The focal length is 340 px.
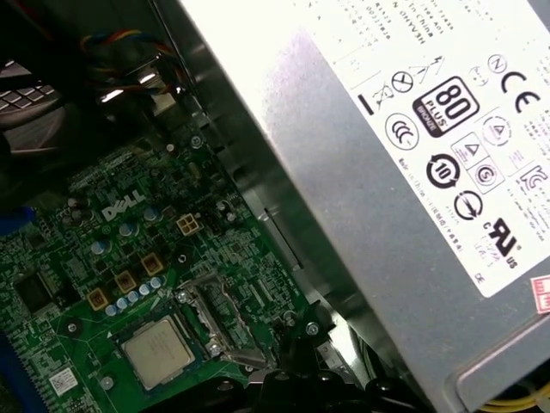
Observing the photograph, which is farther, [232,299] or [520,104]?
[232,299]

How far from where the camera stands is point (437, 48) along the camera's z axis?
6.8 centimetres

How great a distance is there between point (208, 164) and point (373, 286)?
0.527 feet

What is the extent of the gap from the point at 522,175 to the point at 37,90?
158mm

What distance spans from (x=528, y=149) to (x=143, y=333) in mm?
196

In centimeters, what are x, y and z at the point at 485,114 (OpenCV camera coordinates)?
(4.2, -1.9, 6.8)

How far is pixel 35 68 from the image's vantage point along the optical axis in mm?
98

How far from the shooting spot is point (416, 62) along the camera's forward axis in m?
0.068

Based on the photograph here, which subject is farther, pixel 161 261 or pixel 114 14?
pixel 161 261

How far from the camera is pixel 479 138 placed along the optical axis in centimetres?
6.7

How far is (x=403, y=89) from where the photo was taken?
67 mm

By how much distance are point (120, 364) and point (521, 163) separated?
0.215m

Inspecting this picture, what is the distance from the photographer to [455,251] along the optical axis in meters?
0.066

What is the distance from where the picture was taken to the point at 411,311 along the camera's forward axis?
65 mm

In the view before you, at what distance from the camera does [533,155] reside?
68 millimetres

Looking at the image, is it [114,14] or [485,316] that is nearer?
[485,316]

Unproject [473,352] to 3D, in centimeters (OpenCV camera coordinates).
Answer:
(3.8, 2.7, 6.4)

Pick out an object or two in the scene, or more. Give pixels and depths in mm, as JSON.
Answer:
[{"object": "cpu", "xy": [159, 351], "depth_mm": 193}, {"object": "silver power supply", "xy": [404, 146], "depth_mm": 67}]
